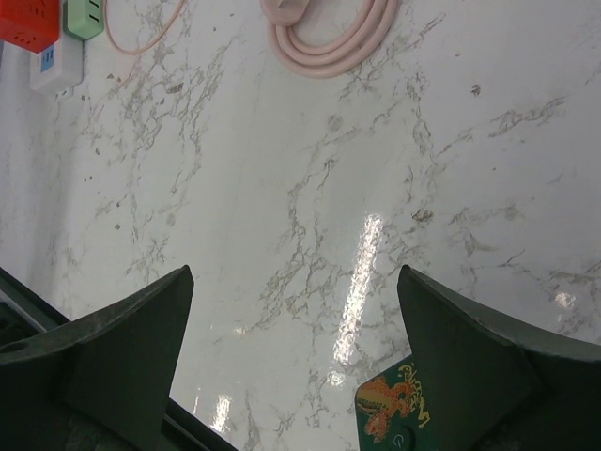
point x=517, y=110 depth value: 21.2 centimetres
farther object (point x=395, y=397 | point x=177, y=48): point x=177, y=48
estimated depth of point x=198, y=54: 35.8 centimetres
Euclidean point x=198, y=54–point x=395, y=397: 34.2 centimetres
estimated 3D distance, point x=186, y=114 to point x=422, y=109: 23.1 centimetres
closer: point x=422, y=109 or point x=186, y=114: point x=422, y=109
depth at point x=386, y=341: 24.7 centimetres
